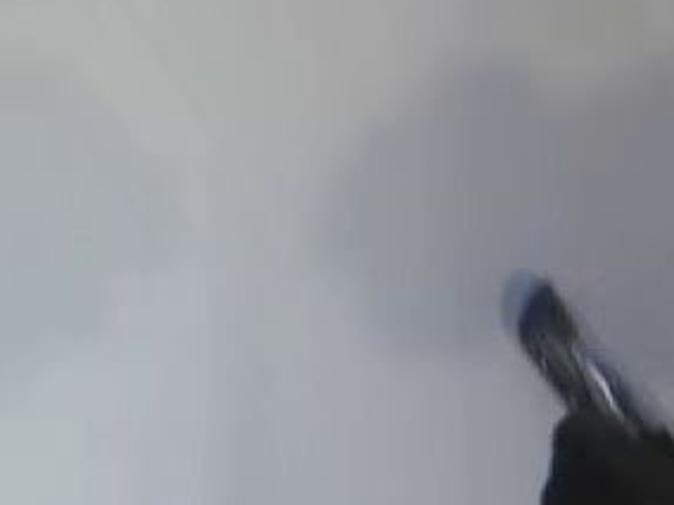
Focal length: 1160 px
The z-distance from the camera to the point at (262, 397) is 26.2 centimetres.
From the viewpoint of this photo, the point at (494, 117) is 27.4 centimetres away.
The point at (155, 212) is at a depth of 26.7 centimetres.
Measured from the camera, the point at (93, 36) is 27.3 centimetres away.
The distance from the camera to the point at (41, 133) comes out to 26.9 centimetres.
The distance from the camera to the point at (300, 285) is 26.6 centimetres.
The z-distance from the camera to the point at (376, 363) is 26.4 centimetres.
